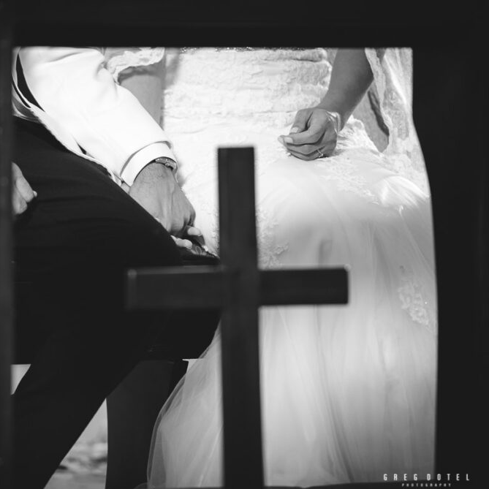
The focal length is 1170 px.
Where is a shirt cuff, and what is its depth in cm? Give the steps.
Position in the image: (145, 160)
Edges: (120, 177), (169, 145)
Span in the image = sqrt((169 - 120)**2 + (177 - 145)**2) = 59 px
True span ~ 9.3 cm
Depth = focal length * true span / span in the image = 1170 * 9.3 / 59 = 184.4 cm
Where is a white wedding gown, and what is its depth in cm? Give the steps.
Position in the image: (311, 222)
Edges: (281, 52), (338, 479)
Span in the image = sqrt((338 - 281)**2 + (479 - 52)**2) = 431 px
True span ~ 64.0 cm
Depth = focal length * true span / span in the image = 1170 * 64.0 / 431 = 173.7 cm
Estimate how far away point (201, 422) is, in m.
1.66
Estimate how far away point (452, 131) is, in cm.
133.2
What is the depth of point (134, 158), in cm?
186.9
